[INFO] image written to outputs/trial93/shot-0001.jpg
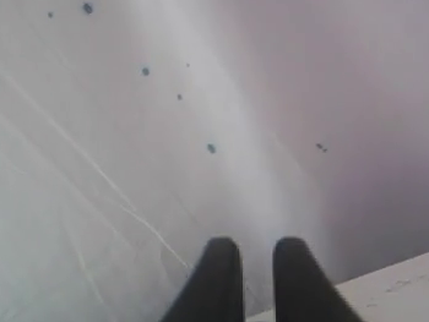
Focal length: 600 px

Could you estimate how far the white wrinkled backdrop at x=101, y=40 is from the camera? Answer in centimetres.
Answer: In camera coordinates, the white wrinkled backdrop at x=101, y=40 has a depth of 60.2 cm.
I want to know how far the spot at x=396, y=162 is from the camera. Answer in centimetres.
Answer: The z-distance from the camera to the spot at x=396, y=162 is 57.1 cm.
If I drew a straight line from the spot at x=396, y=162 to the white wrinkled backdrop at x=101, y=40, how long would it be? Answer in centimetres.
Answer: The distance separating the spot at x=396, y=162 and the white wrinkled backdrop at x=101, y=40 is roughly 31.3 cm.
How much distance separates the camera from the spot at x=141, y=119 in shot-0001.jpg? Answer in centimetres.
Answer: The spot at x=141, y=119 in shot-0001.jpg sits 64.1 cm from the camera.
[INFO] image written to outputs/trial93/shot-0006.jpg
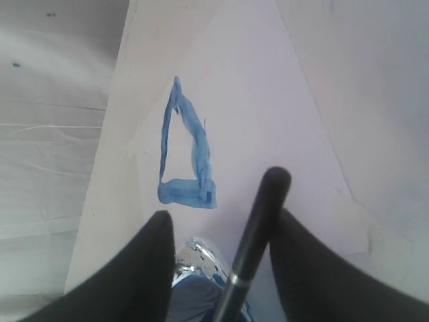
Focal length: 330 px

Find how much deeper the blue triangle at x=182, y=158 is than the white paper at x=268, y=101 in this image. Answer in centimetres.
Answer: Depth-wise, the blue triangle at x=182, y=158 exceeds the white paper at x=268, y=101 by 11.0 cm.
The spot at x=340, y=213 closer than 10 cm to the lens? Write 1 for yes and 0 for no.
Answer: 0
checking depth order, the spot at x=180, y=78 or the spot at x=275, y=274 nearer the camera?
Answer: Looking at the spot at x=180, y=78 and the spot at x=275, y=274, the camera sits closer to the spot at x=275, y=274.
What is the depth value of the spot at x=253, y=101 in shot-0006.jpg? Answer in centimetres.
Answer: Judging by eye, the spot at x=253, y=101 in shot-0006.jpg is 23.9 cm from the camera.
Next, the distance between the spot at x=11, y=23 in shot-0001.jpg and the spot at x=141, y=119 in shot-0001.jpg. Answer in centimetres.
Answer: The actual distance between the spot at x=11, y=23 in shot-0001.jpg and the spot at x=141, y=119 in shot-0001.jpg is close to 16.2 cm.
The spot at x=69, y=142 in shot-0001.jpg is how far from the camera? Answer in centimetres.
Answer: The spot at x=69, y=142 in shot-0001.jpg has a depth from the camera of 68.8 cm.
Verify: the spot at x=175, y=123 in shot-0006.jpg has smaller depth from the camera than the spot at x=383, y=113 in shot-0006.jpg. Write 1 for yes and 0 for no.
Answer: 0
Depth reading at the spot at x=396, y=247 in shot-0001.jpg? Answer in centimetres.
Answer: The camera is separated from the spot at x=396, y=247 in shot-0001.jpg by 62.5 cm.
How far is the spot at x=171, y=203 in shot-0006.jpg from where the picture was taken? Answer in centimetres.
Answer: The estimated depth of the spot at x=171, y=203 in shot-0006.jpg from the camera is 35.6 cm.
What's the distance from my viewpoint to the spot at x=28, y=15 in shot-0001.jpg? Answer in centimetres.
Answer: The camera's distance to the spot at x=28, y=15 in shot-0001.jpg comes out to 61.1 cm.
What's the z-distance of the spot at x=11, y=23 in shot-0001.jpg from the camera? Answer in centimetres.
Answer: Looking through the camera, the spot at x=11, y=23 in shot-0001.jpg is about 62.3 cm away.
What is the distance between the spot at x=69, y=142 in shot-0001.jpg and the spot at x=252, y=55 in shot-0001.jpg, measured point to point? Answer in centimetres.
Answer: distance from the spot at x=69, y=142 in shot-0001.jpg to the spot at x=252, y=55 in shot-0001.jpg is roughly 25.0 cm
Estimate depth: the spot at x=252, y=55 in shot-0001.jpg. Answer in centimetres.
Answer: The z-distance from the camera to the spot at x=252, y=55 in shot-0001.jpg is 55.6 cm.
